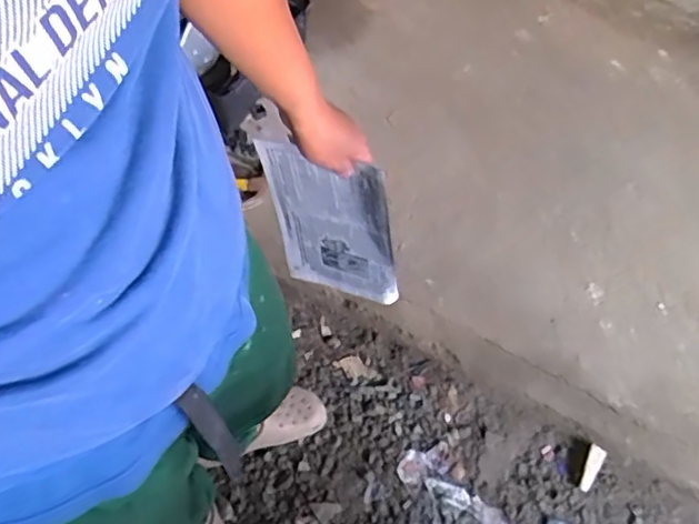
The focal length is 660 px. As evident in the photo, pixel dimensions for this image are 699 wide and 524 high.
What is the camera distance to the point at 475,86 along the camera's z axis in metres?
1.792

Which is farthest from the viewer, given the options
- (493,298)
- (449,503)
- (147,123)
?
(493,298)

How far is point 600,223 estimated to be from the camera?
1.572m

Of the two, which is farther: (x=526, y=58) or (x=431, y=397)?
(x=526, y=58)

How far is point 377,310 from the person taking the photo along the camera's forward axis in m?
1.426

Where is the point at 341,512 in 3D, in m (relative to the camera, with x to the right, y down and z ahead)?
(-0.016, 0.502, 1.321)

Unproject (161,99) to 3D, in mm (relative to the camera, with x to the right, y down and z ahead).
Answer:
(-93, -81, 326)

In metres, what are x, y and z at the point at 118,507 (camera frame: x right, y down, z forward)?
(-0.188, 0.200, 0.536)

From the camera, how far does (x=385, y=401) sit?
55.50 inches

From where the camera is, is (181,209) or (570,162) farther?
(570,162)

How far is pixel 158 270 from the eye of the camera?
335 mm

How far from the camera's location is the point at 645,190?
5.451 feet

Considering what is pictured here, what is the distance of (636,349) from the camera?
1.399 metres

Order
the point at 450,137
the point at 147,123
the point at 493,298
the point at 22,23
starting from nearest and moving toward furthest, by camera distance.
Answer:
1. the point at 22,23
2. the point at 147,123
3. the point at 493,298
4. the point at 450,137

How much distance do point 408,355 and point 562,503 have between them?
42.7 cm

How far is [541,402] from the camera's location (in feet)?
4.466

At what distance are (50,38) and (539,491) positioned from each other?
4.329 ft

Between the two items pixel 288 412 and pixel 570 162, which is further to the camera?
pixel 570 162

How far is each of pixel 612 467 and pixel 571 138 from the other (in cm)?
82.1

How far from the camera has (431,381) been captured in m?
1.428

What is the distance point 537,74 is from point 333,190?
120.3 centimetres

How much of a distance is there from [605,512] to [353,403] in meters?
0.549

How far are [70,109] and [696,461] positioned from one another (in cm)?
135.0
